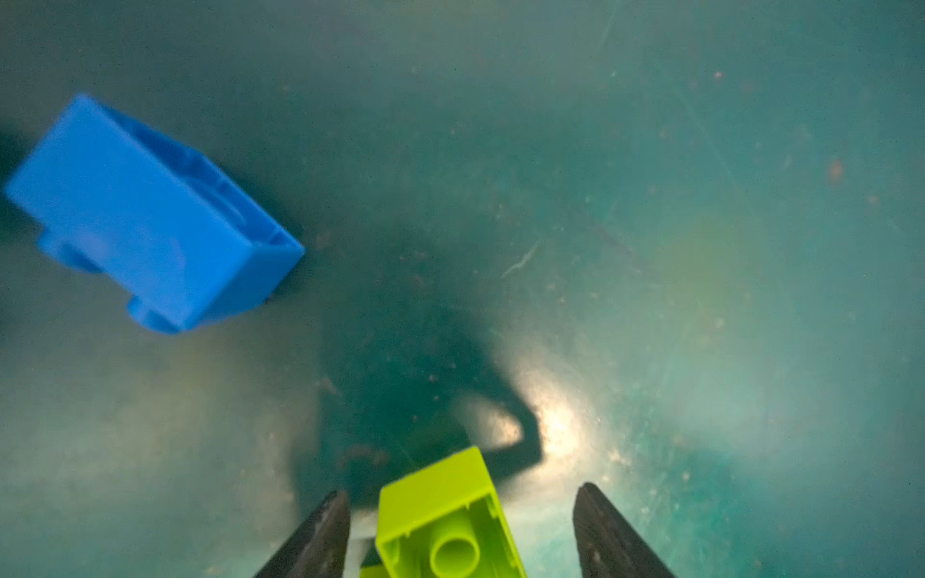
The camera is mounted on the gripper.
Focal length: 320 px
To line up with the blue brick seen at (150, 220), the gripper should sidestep left.
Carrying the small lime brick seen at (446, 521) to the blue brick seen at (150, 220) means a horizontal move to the left in the frame.
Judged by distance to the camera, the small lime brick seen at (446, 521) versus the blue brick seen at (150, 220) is farther.
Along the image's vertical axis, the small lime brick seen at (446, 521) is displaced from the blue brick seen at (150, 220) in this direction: down.
